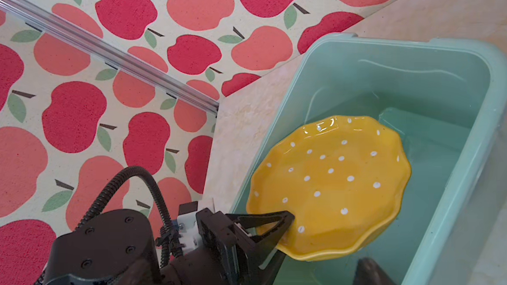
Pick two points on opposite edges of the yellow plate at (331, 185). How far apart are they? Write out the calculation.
Actual size ≈ 17.2 cm
Edge pixels: (291, 133), (376, 238)
Apparent size = √((376 - 291)² + (238 - 133)²) = 135 px
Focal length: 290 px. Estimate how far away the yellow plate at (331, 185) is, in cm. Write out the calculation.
Distance = focal length × actual size / apparent size = 290 × 17.2 / 135 = 36.9 cm
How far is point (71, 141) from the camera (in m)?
0.745
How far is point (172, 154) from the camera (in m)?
0.928
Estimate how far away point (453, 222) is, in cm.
22.3
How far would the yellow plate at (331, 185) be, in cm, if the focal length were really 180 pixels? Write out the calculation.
Distance = focal length × actual size / apparent size = 180 × 17.2 / 135 = 22.9 cm
